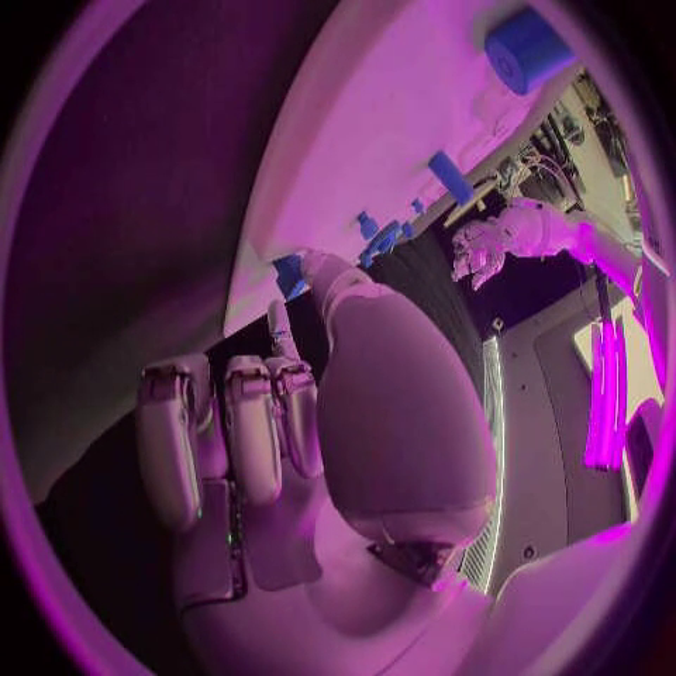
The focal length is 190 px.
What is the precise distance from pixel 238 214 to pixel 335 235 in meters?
0.068

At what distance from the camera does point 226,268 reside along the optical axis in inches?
4.12

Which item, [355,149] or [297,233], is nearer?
[355,149]

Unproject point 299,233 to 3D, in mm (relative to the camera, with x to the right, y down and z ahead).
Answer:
(-17, -43, 92)

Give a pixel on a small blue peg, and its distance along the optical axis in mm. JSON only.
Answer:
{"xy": [292, 275], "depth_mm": 116}

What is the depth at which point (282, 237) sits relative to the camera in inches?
3.36

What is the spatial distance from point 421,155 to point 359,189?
2.12 inches

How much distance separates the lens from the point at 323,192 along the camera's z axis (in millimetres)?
76

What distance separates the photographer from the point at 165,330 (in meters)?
0.098

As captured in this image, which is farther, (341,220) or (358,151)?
(341,220)

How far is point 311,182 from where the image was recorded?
0.066m

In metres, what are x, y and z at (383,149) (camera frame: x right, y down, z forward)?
(0.024, -0.072, 0.073)

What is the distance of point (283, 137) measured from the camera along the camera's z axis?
0.176 ft

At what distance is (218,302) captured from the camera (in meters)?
0.127

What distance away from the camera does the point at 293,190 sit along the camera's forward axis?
64 millimetres

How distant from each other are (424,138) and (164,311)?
0.173m

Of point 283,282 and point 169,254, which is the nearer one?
point 169,254

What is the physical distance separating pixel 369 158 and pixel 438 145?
0.074 metres
